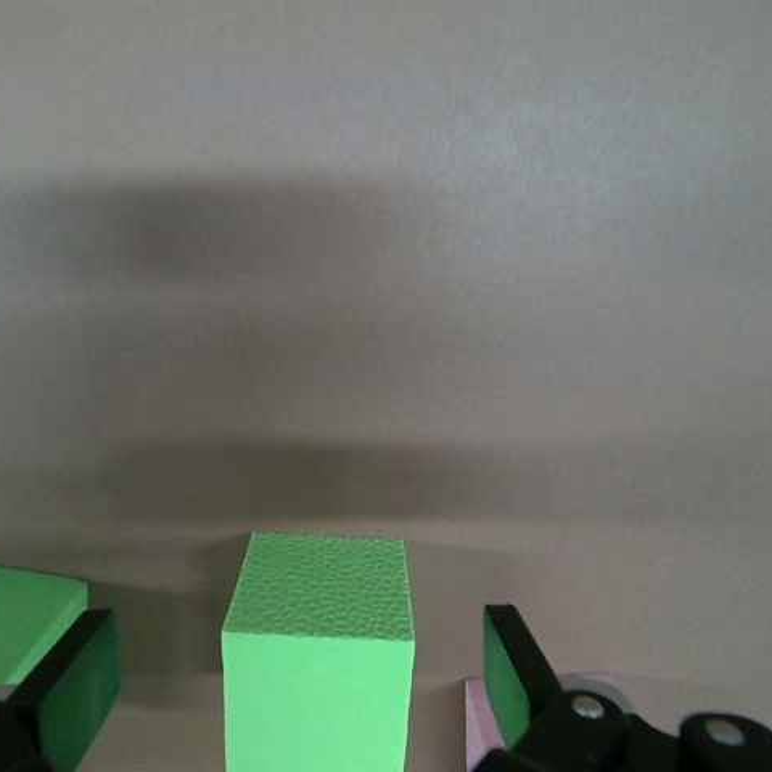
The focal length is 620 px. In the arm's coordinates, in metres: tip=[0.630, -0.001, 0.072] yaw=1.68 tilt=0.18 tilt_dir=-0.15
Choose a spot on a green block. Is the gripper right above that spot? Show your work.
Green block: pixel (319, 623)
Where the gripper would land: (322, 484)
Gap right in the picture ≈ 0.001 m
Gap up in the picture ≈ -0.027 m
Picture right, in the arm's axes = (cos(yaw), sin(yaw)) = (cos(1.68), sin(1.68)) = (-0.109, 0.994)
Picture up, in the arm's axes = (-sin(yaw), cos(yaw)) = (-0.994, -0.109)
Move = gap right × picture right + gap up × picture up = 0.001 × (-0.109, 0.994) + (-0.027) × (-0.994, -0.109) = (0.027, 0.004) m
New position = tip + move = (0.630, -0.001) + (0.027, 0.004) = (0.657, 0.003) m
Distance to move = √(0.027² + 0.004²) = 0.027 m
Lined up (within 0.02 m)? 0.027 ≥ 0.02, so no
